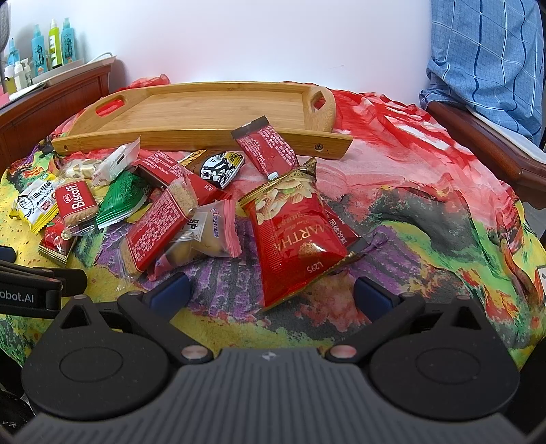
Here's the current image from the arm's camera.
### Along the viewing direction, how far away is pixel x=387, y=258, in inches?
6.3 inches

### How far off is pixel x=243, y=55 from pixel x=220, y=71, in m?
0.080 meters

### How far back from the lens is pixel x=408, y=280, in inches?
5.9 inches

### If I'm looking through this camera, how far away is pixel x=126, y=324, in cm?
7.3 centimeters

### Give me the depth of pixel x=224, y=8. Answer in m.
0.512 meters

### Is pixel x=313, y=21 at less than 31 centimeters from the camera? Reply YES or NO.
NO

